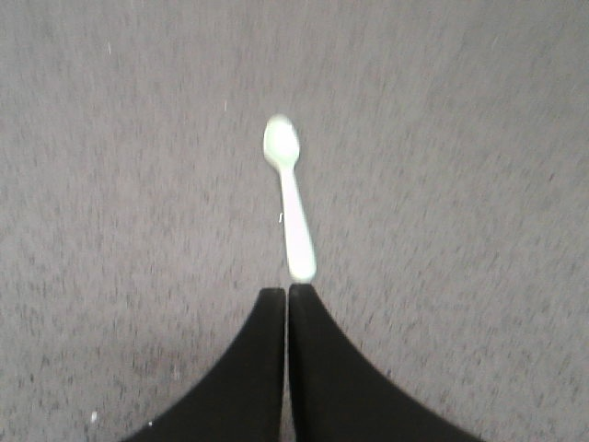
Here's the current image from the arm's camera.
checking depth order, pixel (308, 66) or pixel (546, 225) nearer the camera?
(A) pixel (546, 225)
(B) pixel (308, 66)
Answer: A
Distance of the spoon at (292, 197) from the lens?
(A) 4.9 inches
(B) 8.6 inches
(C) 2.8 inches
(D) 15.0 inches
Answer: D
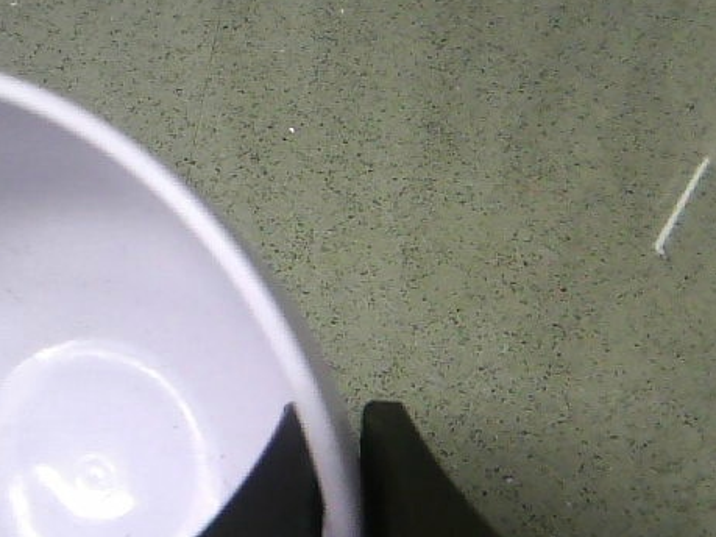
checking depth order, the white scratch at (682, 205) or the lavender bowl at (19, 384) nearer the camera?
(A) the lavender bowl
(B) the white scratch
Answer: A
Distance of pixel (420, 247) from the lens?
(A) 63.5 inches
(B) 117.5 inches
(C) 34.3 inches
(D) 18.5 inches
Answer: D
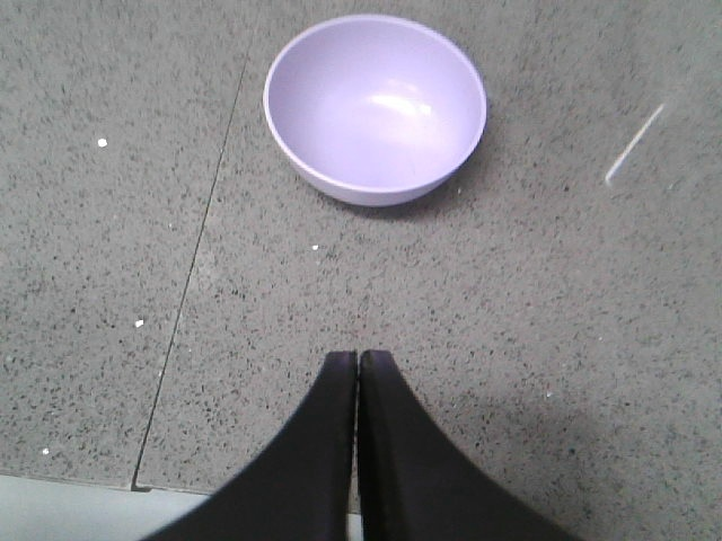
checking depth order, the bowl at (375, 107) or pixel (574, 508) nearer the camera?
(A) the bowl at (375, 107)
(B) pixel (574, 508)
Answer: B
Distance of pixel (575, 349) from the lens?
(A) 13.3 inches
(B) 3.2 inches
(C) 6.5 inches
Answer: A
